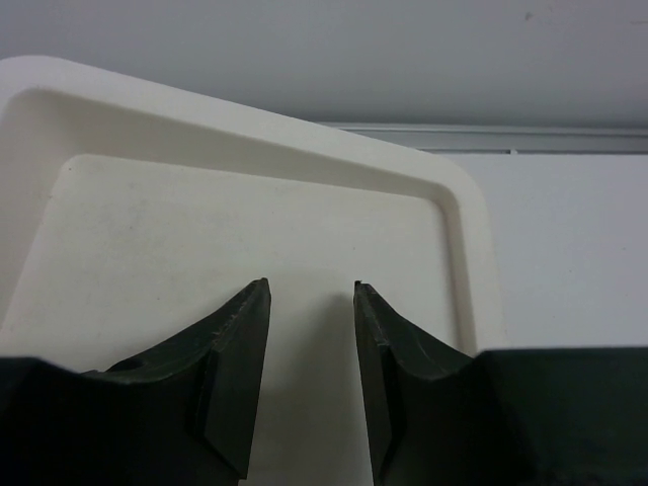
Is the camera more than 13 cm away from the spot at (65, 145)? Return a boolean.

True

Compute the depth difference, the spot at (168, 59) minus the spot at (93, 96). In centimeters, please. Round it.

Roughly 25 cm

Range to the spot at (402, 58), in centimeters? Round it.

Roughly 42 cm

Estimate the real-world distance between the spot at (168, 59) and the spot at (21, 123). In centimeters, please. Round it.

Roughly 30 cm

How far does the camera sit from the spot at (601, 322), in centimeters? Round it.

Roughly 41 cm

What is the true 3D distance from the spot at (601, 322) to the spot at (93, 96), in centimeters? Round it.

Roughly 47 cm

What's the z-distance of the spot at (21, 123) from the camera, in centimeters? Round it.

Roughly 14 cm

So how far away from us is the spot at (5, 160) in this picture, in centimeters? Round it.

Roughly 13 cm

